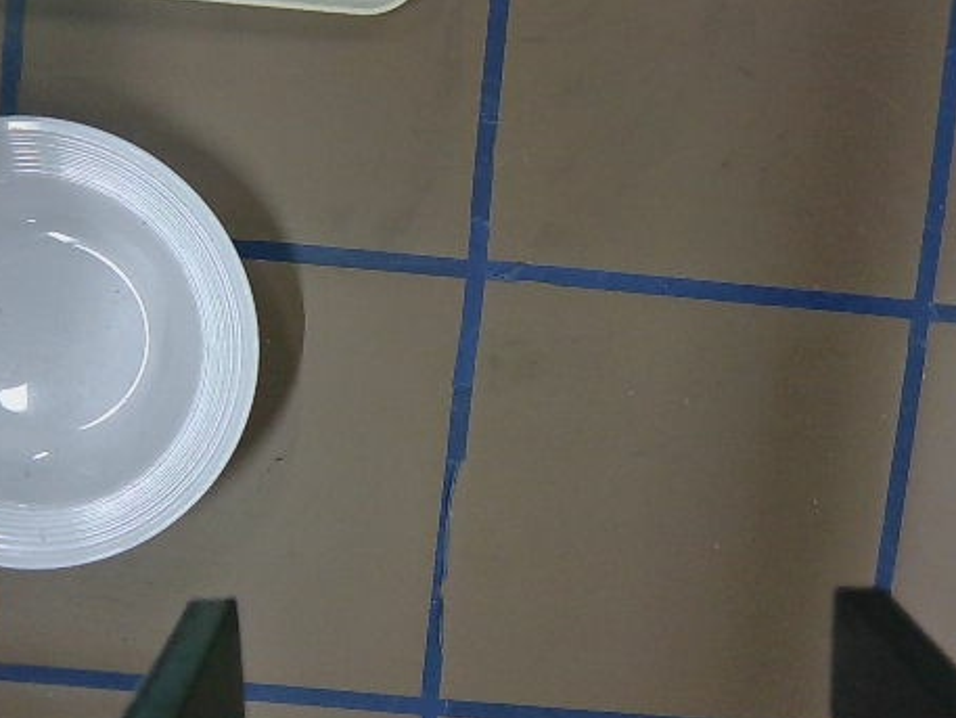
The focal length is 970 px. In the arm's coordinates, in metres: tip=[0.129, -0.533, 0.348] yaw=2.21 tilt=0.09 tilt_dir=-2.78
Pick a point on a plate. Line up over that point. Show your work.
Plate: at (28, 327)
Spot straight below the gripper: (467, 359)
Gap right in the picture ≈ -0.226 m
Gap up in the picture ≈ 0.022 m
Picture right, in the arm's axes = (cos(yaw), sin(yaw)) = (cos(2.21), sin(2.21)) = (-0.597, 0.803)
Picture up, in the arm's axes = (-sin(yaw), cos(yaw)) = (-0.803, -0.597)
Move = gap right × picture right + gap up × picture up = -0.226 × (-0.597, 0.803) + 0.022 × (-0.803, -0.597) = (0.117, -0.195) m
Goal = tip + move = (0.129, -0.533) + (0.117, -0.195) = (0.246, -0.728) m
Distance to move = √(0.117² + (-0.195)²) = 0.227 m
Lined up before moving (within 0.02 m)? 0.227 ≥ 0.02, so no
